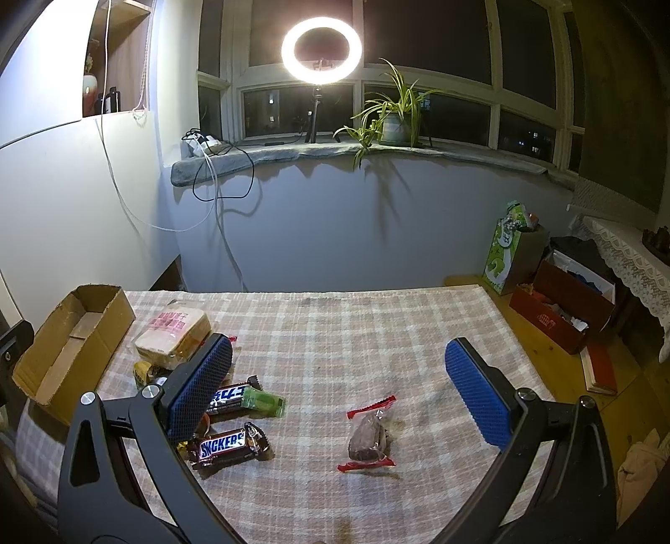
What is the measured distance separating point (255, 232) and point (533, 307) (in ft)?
2.989

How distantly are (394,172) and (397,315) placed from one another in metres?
0.482

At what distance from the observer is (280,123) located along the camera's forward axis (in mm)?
1286

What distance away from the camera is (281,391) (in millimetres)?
262

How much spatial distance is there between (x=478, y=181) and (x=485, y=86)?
103.7cm

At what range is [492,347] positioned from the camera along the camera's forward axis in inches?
11.79

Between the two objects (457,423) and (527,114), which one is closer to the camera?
(457,423)

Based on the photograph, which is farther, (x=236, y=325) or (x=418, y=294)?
(x=418, y=294)

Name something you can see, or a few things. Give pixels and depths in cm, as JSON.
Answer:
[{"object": "green wrapped snack", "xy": [264, 401], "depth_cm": 23.5}, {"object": "checked tablecloth", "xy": [335, 334], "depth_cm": 33.9}]

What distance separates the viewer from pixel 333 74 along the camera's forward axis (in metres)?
0.669

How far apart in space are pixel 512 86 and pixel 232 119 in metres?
1.762

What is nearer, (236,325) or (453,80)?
(236,325)

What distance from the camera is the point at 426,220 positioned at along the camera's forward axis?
2.529 feet

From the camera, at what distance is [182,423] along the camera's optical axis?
0.199ft

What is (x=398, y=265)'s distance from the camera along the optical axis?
2.781 ft

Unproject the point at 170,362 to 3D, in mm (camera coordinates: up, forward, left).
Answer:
(-117, 247, 199)

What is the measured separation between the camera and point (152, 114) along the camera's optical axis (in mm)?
541

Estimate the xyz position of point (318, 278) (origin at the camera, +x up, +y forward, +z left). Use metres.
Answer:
(-0.043, 0.860, 0.060)
